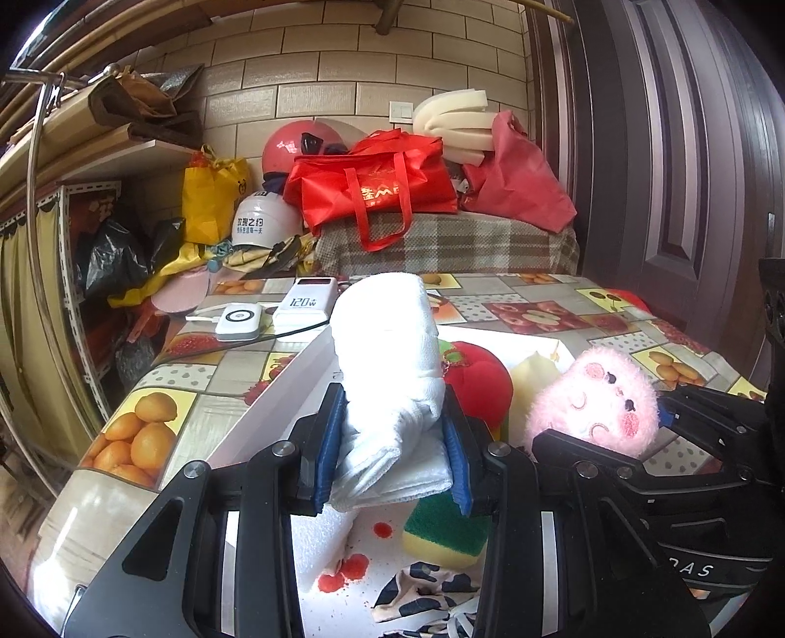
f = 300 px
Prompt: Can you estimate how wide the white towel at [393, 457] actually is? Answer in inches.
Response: 1.3 in

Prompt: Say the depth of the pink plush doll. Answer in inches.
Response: 4.2 in

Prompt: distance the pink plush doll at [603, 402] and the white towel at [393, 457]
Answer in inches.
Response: 4.0 in

